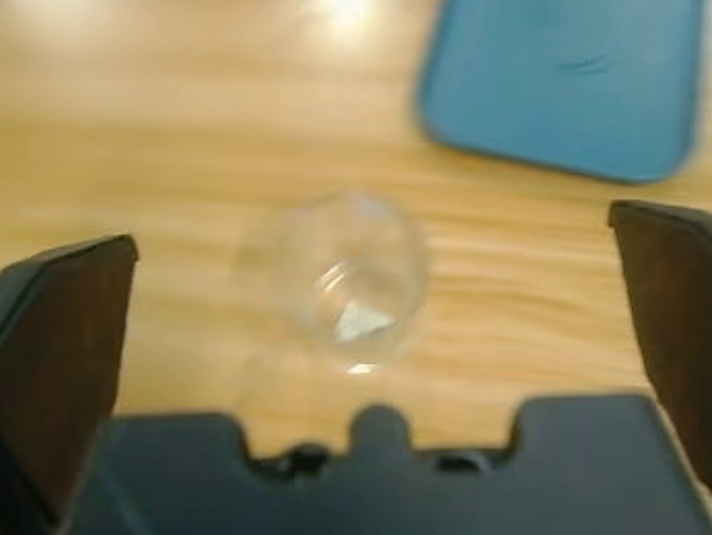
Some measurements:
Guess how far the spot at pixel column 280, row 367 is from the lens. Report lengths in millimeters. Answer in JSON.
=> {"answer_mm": 344}
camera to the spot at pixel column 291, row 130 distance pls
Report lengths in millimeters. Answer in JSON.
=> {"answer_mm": 399}
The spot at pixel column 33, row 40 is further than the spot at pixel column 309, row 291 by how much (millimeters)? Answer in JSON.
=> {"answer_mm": 91}
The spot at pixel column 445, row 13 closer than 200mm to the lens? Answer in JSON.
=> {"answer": false}
